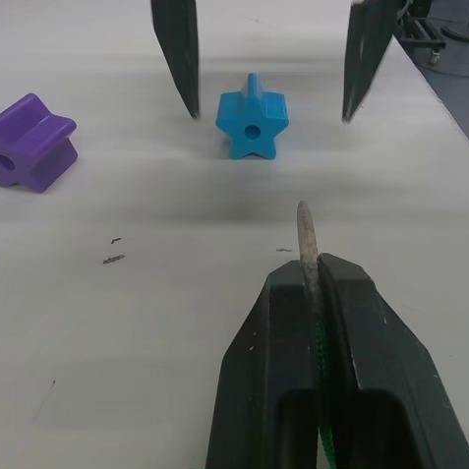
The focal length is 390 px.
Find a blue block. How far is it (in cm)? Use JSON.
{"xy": [251, 113], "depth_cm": 17.4}
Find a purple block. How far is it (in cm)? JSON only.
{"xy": [26, 146], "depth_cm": 15.9}
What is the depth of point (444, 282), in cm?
13.5
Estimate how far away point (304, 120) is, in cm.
21.7
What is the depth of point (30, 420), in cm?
10.0
